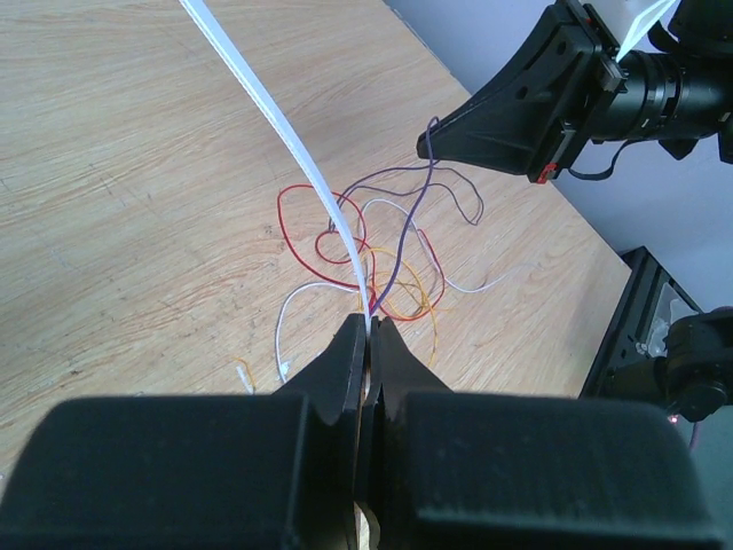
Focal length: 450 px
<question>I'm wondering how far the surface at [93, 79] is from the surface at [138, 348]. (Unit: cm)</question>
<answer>25.5</answer>
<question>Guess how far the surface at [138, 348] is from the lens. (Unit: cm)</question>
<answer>31.7</answer>
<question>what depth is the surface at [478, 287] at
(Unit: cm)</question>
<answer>51.2</answer>
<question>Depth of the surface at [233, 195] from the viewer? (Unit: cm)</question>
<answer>41.3</answer>
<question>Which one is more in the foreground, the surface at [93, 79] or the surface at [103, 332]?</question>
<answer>surface at [103, 332]</answer>
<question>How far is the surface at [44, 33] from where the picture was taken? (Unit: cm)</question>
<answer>39.4</answer>
